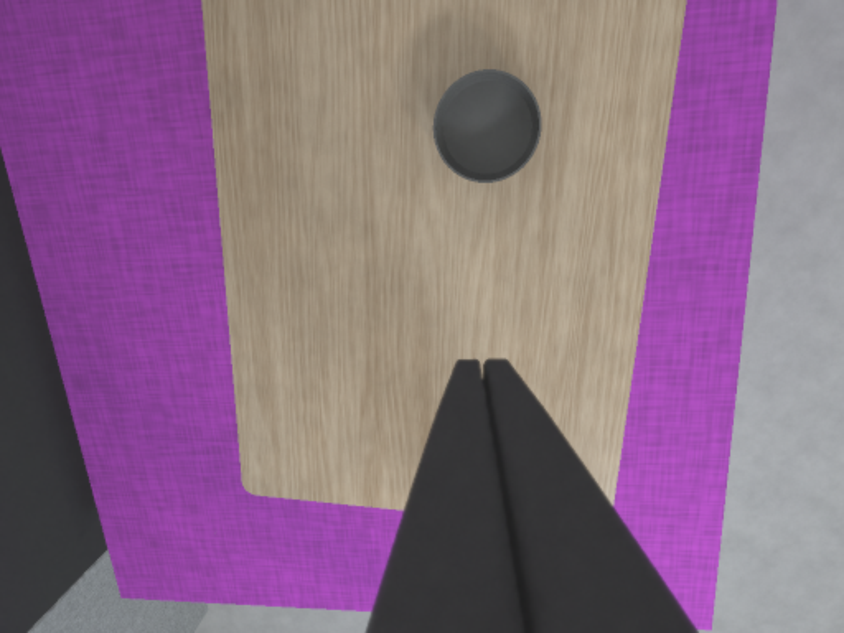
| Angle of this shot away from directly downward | 19 deg |
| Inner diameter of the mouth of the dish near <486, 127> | 0.075m |
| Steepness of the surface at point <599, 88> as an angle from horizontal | 0 deg |
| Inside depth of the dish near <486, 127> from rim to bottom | 0.022m |
